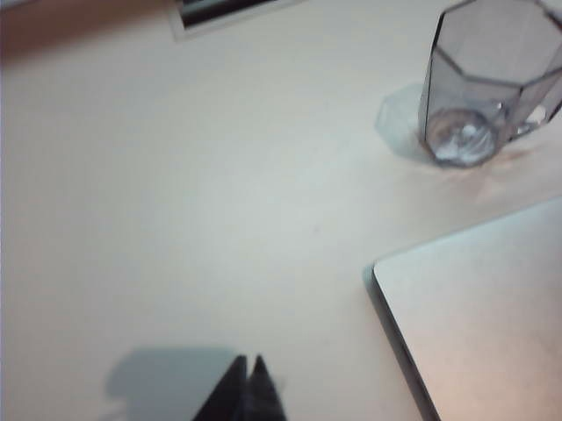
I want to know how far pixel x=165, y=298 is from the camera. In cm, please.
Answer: 29.8 centimetres.
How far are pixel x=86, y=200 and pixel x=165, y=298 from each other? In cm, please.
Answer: 12.0 centimetres.
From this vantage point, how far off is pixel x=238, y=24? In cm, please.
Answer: 42.2 centimetres.
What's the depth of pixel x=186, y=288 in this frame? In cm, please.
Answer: 30.0 centimetres.
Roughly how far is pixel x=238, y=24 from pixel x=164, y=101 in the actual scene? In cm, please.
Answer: 11.8 centimetres.
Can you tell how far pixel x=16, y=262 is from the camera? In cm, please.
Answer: 32.5 centimetres.
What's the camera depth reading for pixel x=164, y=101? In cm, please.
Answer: 38.6 centimetres.
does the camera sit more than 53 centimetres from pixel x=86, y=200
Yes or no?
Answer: No.
